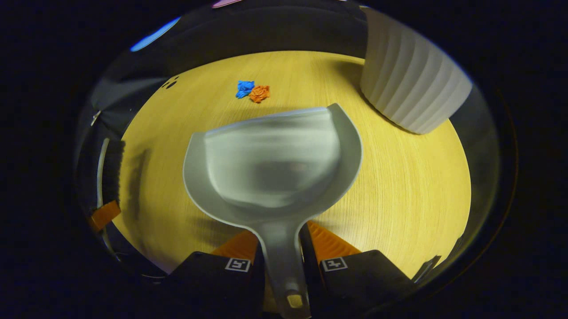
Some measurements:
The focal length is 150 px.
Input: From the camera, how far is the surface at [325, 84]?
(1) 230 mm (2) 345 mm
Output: 1
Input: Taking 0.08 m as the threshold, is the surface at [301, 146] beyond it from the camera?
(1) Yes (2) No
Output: 1
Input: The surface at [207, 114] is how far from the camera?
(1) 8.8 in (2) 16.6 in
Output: 1
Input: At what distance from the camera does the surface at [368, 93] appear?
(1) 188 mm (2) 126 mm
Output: 1
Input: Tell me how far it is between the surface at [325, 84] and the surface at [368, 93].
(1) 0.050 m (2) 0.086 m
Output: 2
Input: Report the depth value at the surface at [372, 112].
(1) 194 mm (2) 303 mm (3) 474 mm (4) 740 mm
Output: 1
